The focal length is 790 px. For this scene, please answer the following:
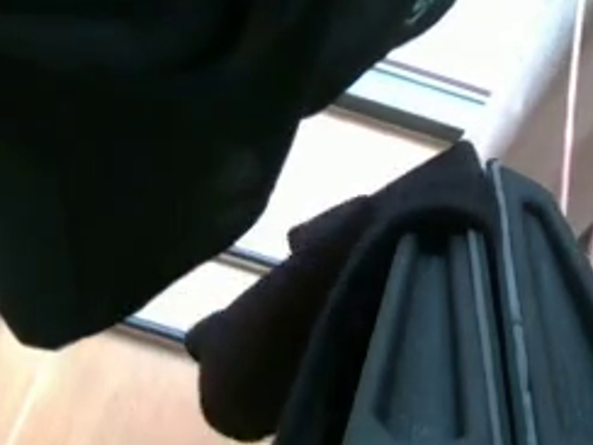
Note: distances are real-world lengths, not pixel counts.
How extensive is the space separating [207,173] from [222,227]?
0.10m

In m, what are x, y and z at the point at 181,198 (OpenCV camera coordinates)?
(-0.078, -0.017, 0.572)

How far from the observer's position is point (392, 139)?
4.738 feet

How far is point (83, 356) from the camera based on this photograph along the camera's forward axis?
1.31m

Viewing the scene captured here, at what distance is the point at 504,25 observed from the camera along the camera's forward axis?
1.26 meters

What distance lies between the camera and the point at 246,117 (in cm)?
54.6

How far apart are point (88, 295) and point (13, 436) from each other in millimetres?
783

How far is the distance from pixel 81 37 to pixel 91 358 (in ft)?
3.31

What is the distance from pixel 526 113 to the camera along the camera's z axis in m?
0.93

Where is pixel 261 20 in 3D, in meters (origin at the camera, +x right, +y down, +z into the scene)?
(-0.017, -0.106, 0.423)

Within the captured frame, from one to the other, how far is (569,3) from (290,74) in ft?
1.18

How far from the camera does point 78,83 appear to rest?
39.6 cm

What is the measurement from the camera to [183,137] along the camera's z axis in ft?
1.62

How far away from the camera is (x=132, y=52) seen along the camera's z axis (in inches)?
15.53

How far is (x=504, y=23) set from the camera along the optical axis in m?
1.25

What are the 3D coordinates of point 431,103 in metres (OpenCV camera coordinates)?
(0.246, -0.214, 1.399)

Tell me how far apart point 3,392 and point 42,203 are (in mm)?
910

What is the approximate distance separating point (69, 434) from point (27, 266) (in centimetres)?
80.6
